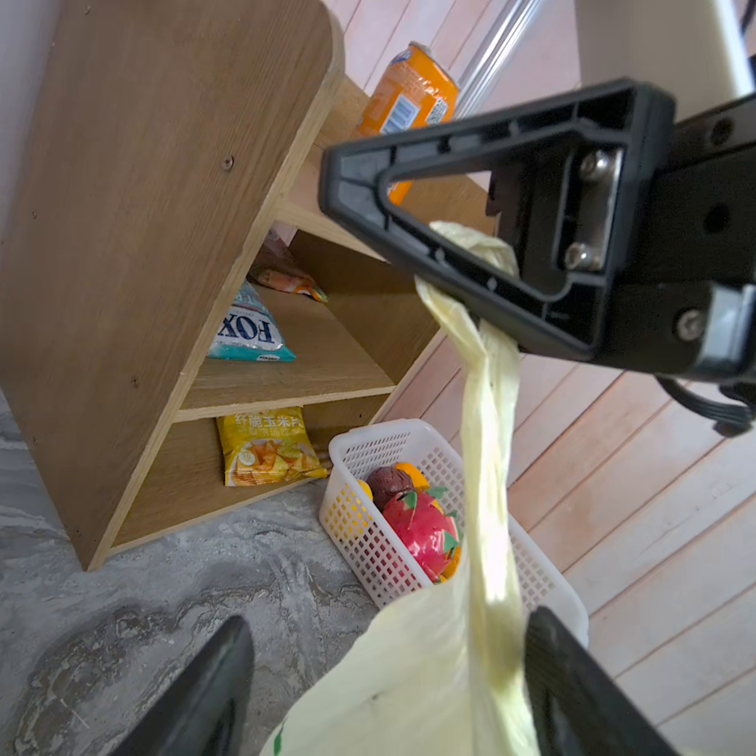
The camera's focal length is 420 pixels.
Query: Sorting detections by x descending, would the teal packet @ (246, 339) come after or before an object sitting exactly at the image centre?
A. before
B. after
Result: B.
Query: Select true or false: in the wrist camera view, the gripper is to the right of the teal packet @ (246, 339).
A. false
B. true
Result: B.
